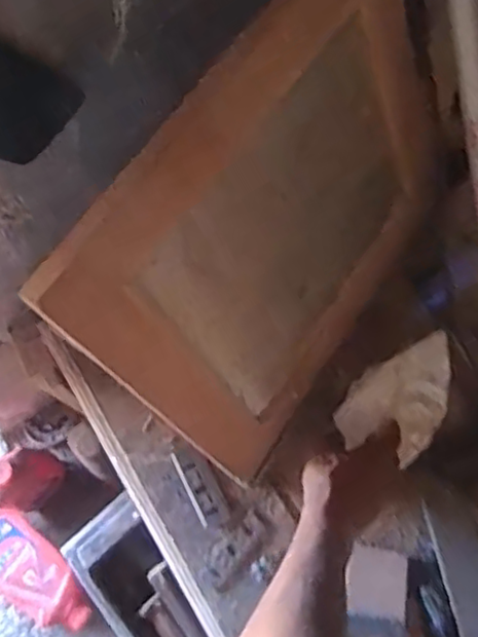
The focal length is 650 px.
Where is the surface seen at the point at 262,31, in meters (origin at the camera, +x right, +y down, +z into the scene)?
(0.017, -0.216, 0.460)

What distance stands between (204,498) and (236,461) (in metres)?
0.07

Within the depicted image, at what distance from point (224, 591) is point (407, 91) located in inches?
21.43

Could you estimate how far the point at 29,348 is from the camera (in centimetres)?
87.6

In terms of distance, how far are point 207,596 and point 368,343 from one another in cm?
31.9

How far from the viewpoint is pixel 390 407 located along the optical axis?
743mm

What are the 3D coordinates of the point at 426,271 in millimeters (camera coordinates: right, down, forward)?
(216, -59, 759)

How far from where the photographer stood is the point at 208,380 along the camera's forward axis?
2.225ft

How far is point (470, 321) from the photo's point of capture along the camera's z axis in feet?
2.48

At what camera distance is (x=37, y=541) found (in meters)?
1.11

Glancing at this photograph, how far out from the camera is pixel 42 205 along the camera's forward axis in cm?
63.2

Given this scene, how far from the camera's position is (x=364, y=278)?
732 mm

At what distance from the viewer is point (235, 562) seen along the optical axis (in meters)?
0.71

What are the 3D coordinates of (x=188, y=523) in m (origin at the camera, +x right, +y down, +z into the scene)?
(-0.055, 0.211, 0.720)

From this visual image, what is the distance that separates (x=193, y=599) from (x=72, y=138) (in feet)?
1.57

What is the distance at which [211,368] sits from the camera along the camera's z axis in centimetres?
67.7
